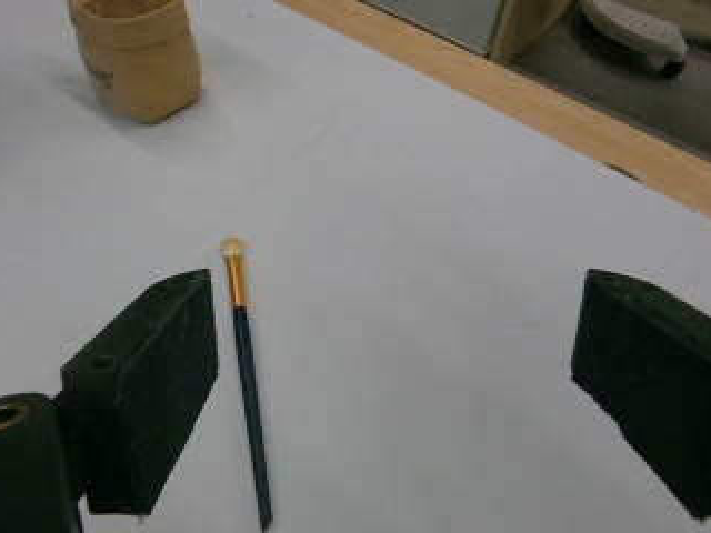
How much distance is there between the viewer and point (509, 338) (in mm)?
261

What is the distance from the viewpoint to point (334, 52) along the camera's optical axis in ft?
1.38

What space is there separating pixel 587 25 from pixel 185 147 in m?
1.90

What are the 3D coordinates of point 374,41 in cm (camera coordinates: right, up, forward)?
(1.9, 22.2, 47.4)

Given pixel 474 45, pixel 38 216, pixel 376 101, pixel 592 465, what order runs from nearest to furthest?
1. pixel 592 465
2. pixel 38 216
3. pixel 376 101
4. pixel 474 45

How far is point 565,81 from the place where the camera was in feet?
5.02

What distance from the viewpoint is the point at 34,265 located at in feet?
0.88

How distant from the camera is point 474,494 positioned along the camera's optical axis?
213 mm

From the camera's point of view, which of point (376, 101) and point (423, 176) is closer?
point (423, 176)

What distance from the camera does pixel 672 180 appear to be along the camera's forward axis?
381mm

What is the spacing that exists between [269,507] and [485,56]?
4.992ft

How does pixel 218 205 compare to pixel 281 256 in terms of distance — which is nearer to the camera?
pixel 281 256

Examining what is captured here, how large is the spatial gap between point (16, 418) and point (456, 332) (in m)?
0.22

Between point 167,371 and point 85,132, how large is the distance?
32.5 cm

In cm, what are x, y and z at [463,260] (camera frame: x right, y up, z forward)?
(6.5, 0.3, 29.1)

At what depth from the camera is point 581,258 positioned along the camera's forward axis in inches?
11.76

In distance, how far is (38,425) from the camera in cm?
6.1

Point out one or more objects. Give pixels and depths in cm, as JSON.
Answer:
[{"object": "brush", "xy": [247, 389], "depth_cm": 23.0}, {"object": "cup", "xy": [136, 61], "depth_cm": 30.8}]
